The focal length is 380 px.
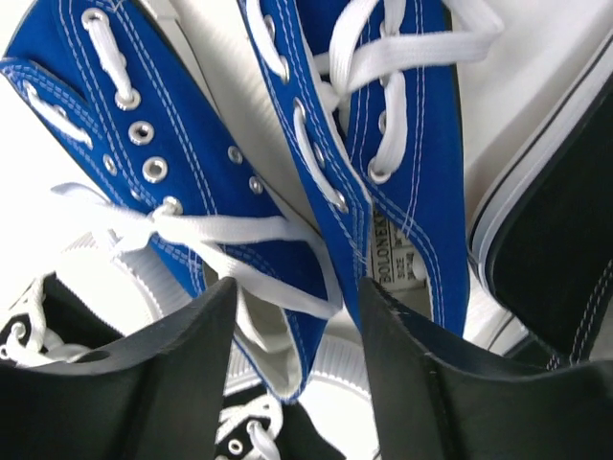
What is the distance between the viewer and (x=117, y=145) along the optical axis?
0.149 m

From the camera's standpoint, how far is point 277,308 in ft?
0.529

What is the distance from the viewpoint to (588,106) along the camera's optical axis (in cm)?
14.3

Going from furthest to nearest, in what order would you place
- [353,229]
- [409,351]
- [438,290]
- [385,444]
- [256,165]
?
[256,165] > [438,290] > [353,229] > [385,444] > [409,351]

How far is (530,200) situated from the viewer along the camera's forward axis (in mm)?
156

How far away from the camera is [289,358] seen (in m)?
0.169

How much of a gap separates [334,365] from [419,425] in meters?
0.148

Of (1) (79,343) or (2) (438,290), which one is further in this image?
(1) (79,343)

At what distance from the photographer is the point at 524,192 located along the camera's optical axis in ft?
0.515

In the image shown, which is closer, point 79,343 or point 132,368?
point 132,368

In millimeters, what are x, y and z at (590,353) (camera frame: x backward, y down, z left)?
(-128, 41, -98)

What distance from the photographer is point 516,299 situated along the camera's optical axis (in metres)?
0.158

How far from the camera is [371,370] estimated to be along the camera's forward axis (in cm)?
12.6

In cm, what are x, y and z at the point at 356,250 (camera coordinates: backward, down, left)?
(-14.2, 0.7, -1.9)

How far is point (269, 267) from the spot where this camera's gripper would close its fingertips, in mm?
13

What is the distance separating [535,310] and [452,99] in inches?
3.57

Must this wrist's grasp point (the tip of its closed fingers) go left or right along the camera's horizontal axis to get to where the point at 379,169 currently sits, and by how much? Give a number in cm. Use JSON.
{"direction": "right", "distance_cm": 3.0}

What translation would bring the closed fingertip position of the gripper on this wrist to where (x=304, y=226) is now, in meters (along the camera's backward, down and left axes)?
(-0.019, -0.023, -0.003)

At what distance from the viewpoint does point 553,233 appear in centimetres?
14.7

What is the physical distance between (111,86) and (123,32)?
0.076 ft

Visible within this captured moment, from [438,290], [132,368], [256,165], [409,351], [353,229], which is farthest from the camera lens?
[256,165]

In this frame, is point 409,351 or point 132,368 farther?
point 409,351

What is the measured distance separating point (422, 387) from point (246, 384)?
0.178 metres

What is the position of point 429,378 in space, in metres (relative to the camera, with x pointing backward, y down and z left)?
(-0.070, 0.027, -0.023)

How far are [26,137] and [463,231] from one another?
0.822 ft

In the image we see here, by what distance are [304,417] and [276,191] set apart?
134 mm

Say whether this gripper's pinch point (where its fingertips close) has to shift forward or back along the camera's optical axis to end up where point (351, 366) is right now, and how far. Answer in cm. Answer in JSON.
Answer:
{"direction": "forward", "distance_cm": 7.0}
